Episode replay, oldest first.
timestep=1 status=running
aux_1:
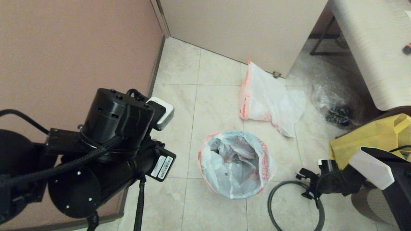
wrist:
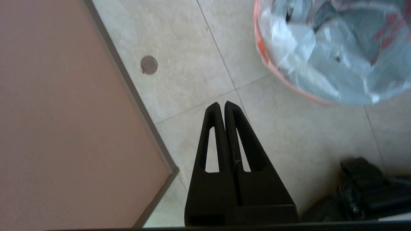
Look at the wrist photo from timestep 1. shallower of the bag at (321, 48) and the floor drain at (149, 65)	The bag.
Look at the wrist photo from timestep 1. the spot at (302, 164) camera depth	25.7 in.
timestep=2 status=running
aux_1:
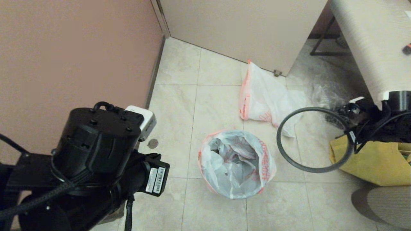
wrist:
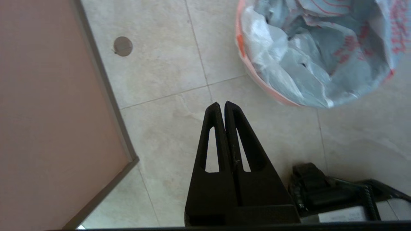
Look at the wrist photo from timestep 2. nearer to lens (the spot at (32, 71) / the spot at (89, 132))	The spot at (32, 71).
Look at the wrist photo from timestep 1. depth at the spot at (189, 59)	25.3 in.
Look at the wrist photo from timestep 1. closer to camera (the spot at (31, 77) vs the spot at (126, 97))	The spot at (31, 77).
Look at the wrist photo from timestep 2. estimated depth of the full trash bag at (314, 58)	16.3 in.
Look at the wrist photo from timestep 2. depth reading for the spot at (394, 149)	26.3 in.
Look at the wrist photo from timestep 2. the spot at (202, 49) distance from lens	24.8 in.
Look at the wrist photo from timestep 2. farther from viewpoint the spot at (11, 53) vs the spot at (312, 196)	The spot at (312, 196).
